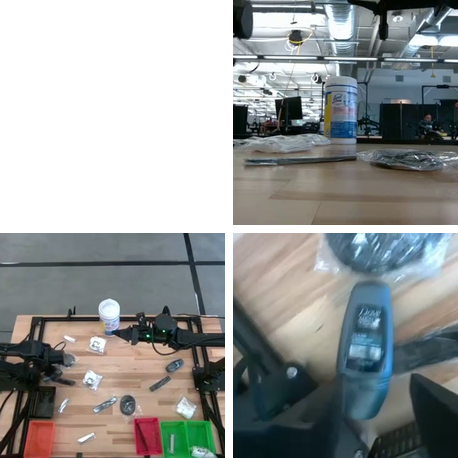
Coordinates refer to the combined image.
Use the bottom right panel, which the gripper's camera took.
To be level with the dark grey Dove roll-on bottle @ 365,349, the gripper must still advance 5 cm.
